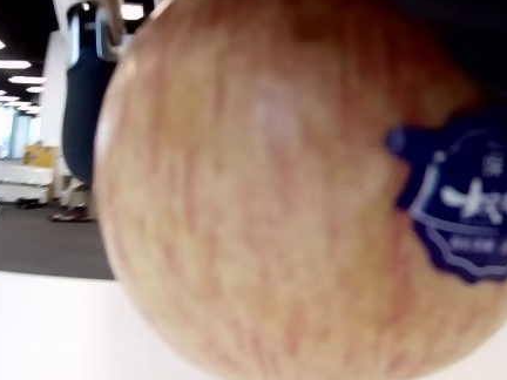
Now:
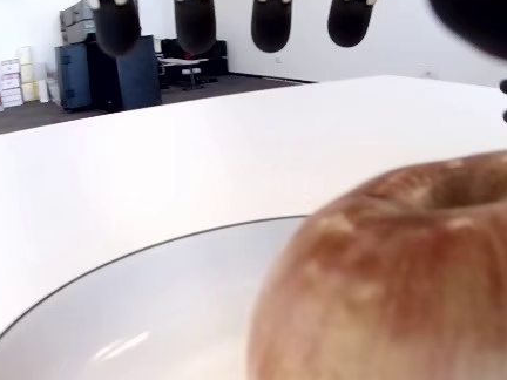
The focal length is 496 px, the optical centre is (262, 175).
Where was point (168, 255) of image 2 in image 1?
out of view
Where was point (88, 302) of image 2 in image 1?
out of view
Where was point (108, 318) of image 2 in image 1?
out of view
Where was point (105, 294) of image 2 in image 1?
out of view
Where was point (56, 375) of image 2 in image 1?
out of view
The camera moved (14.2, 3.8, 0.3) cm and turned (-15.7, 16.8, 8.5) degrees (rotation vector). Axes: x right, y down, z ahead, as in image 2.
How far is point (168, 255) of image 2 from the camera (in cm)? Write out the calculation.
Match in image 1: out of view, so can't triangulate
Depth ≈ 15.9 cm
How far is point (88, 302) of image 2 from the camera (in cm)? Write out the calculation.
Match in image 1: out of view, so can't triangulate
Depth ≈ 13.4 cm
